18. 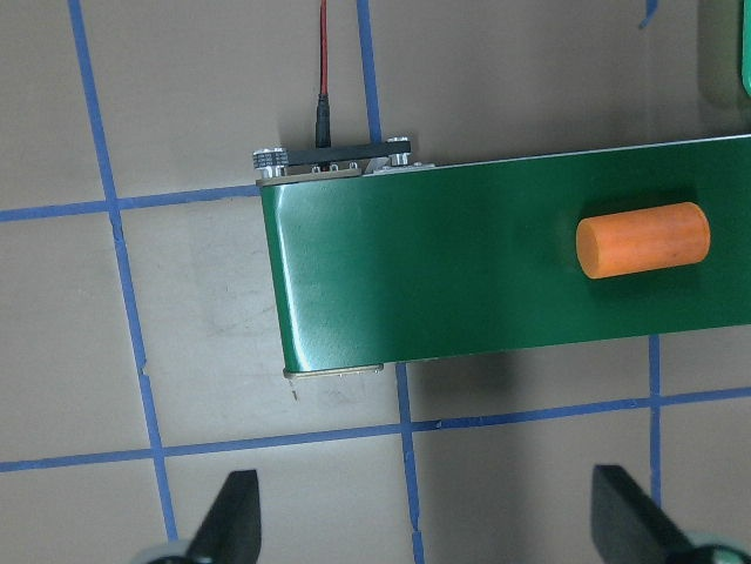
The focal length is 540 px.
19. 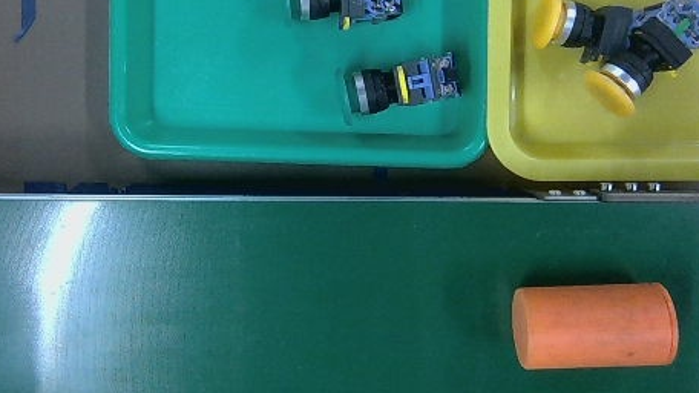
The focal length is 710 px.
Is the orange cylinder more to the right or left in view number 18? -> right
